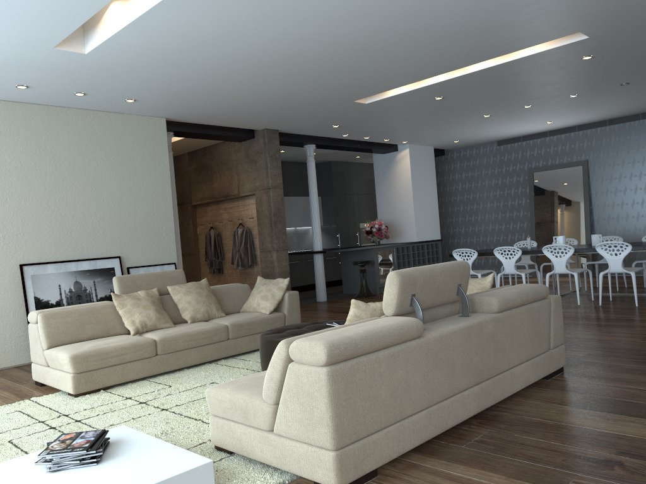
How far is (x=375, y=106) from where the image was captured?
26.4 feet

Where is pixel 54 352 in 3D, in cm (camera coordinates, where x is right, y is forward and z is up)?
(-229, 478, -95)

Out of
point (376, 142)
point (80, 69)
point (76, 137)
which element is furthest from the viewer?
point (376, 142)

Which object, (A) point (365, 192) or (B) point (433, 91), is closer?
(B) point (433, 91)

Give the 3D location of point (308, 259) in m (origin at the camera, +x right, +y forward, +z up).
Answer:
(-0.32, 12.62, -0.41)

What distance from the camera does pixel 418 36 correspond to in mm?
5308

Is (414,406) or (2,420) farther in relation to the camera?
(2,420)

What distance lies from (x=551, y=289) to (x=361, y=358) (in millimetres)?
7699

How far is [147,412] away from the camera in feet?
13.1

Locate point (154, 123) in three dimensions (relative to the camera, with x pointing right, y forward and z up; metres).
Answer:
(-2.30, 7.61, 1.61)

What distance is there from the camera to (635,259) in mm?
10479

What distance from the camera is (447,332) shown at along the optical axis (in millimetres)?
3139

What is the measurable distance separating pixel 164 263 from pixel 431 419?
5402 mm

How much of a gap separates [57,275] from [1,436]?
3165 millimetres

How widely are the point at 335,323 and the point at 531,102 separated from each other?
18.2 feet

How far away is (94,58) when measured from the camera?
205 inches

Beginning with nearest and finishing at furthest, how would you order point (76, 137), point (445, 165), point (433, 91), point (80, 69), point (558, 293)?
point (80, 69) < point (76, 137) < point (433, 91) < point (558, 293) < point (445, 165)

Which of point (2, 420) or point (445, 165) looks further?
point (445, 165)

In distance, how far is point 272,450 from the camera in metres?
2.76

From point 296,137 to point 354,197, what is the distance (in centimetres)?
427

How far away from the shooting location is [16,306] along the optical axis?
628cm

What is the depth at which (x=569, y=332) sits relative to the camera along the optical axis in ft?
18.8

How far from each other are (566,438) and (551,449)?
0.17 m
